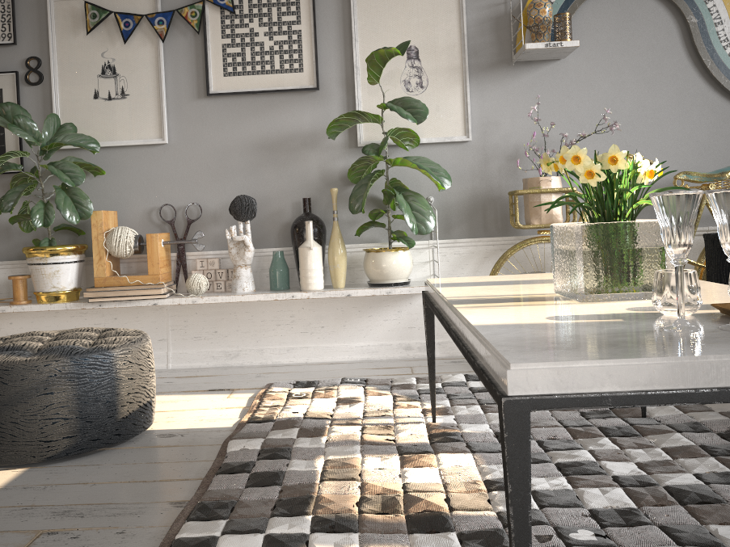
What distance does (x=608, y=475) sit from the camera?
1930 millimetres

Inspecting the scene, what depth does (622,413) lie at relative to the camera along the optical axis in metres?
2.48

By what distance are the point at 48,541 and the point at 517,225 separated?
7.92ft

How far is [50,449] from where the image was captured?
2223 mm

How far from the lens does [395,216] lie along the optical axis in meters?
3.44

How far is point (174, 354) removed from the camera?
12.2 ft

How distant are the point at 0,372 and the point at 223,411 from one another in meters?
0.88

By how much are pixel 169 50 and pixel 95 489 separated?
238cm

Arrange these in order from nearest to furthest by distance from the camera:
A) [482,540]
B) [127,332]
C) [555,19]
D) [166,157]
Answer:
[482,540] < [127,332] < [555,19] < [166,157]

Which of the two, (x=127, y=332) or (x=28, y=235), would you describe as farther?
(x=28, y=235)

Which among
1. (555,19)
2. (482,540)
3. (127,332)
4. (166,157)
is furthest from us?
(166,157)

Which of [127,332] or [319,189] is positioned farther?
[319,189]

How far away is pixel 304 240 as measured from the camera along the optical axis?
3.49 metres

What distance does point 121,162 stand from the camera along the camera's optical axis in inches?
144

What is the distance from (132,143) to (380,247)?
54.4 inches

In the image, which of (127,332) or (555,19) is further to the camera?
(555,19)

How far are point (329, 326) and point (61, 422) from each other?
5.49ft

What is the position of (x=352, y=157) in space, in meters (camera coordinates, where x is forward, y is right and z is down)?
(3.64, -0.07, -0.60)

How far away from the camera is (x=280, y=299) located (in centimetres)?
339

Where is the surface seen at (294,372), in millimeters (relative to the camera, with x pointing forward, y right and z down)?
(3480, -340, 474)

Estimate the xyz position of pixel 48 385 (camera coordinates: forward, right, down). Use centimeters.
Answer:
(221, -98, 35)

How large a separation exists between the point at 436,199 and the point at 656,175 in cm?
207

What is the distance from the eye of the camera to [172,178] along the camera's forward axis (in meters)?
3.66
